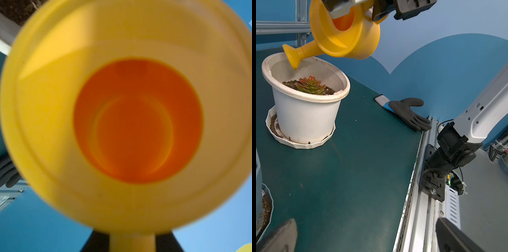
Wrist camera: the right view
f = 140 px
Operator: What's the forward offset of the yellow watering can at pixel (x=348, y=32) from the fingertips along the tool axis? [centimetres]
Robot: About 20.7cm, forward only.
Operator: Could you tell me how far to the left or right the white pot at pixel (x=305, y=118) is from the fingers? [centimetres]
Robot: From here, 12.0cm to the left.
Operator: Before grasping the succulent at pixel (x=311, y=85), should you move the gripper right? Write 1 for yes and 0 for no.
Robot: 0
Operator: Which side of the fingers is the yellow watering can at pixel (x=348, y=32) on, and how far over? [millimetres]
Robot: 28mm to the left to line up with the yellow watering can at pixel (x=348, y=32).
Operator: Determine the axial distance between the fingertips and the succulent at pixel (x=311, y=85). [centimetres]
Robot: 25.6cm or so.
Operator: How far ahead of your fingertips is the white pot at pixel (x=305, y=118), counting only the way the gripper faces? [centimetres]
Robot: 20.9cm along the approach axis.
